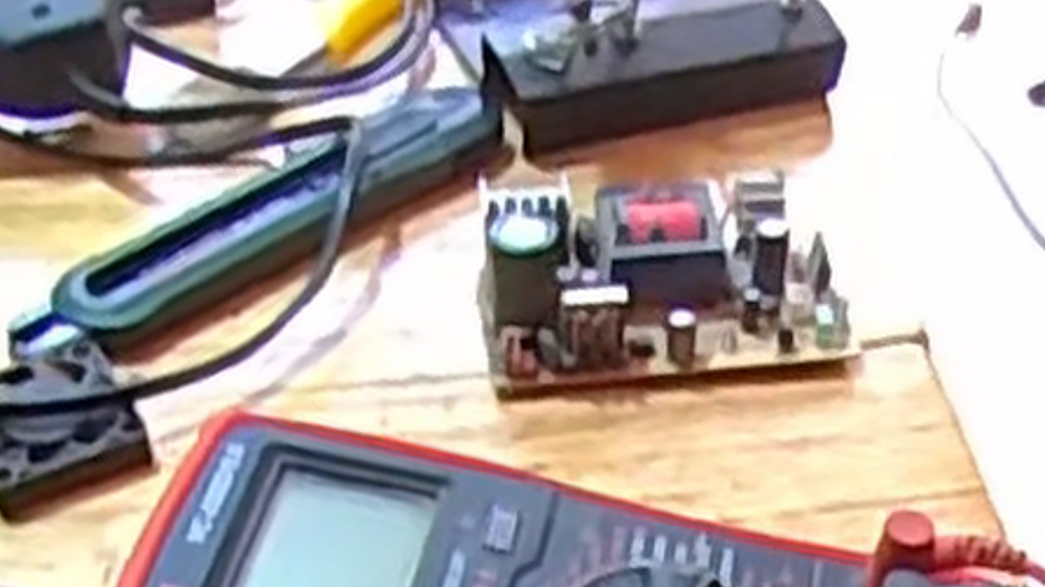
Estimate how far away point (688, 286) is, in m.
0.454
